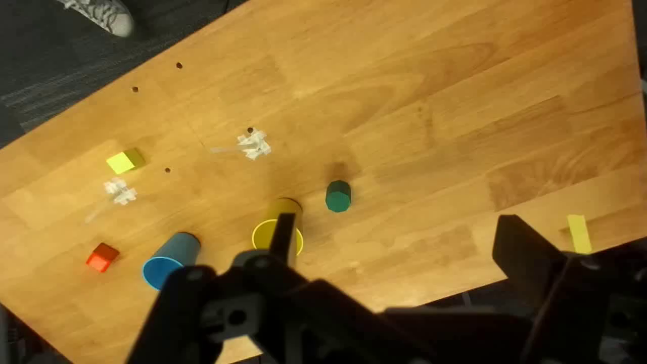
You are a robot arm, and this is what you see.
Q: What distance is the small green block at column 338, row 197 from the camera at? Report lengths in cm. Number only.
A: 56.3
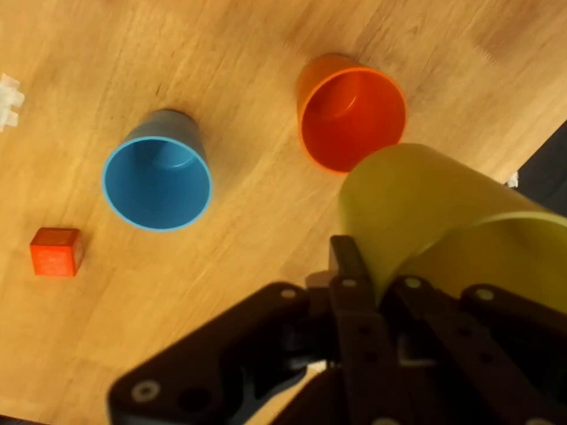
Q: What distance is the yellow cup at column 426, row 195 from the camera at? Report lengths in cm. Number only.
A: 15.0
